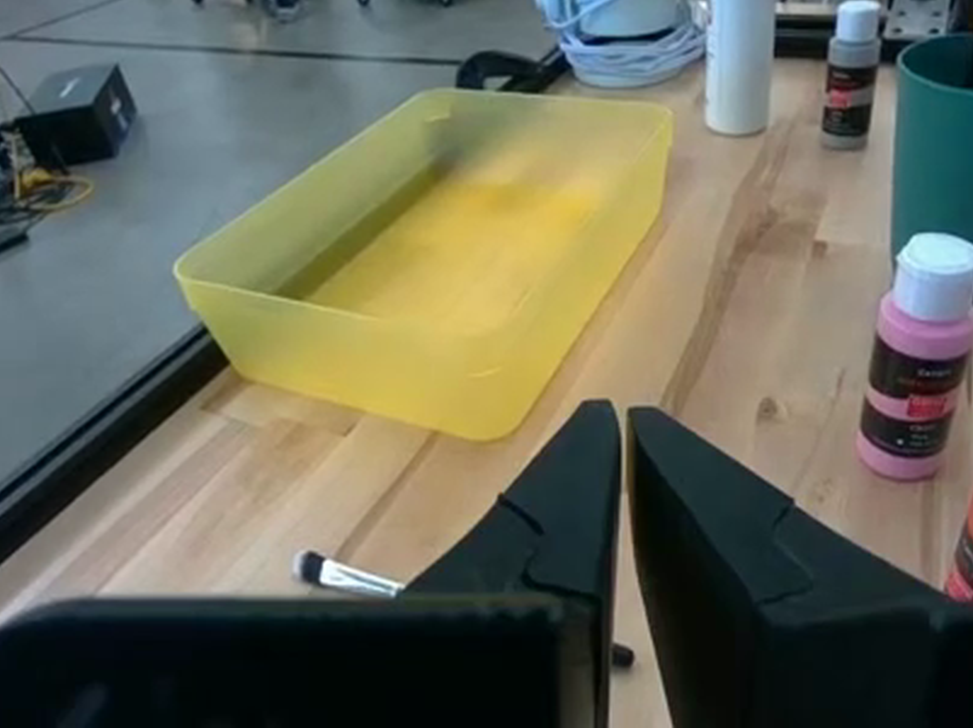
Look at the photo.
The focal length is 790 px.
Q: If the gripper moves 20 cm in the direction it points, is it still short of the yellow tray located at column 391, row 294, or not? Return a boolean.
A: true
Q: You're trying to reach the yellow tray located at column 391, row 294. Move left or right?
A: left
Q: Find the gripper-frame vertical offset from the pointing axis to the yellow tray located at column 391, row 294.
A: down by 10.1 cm
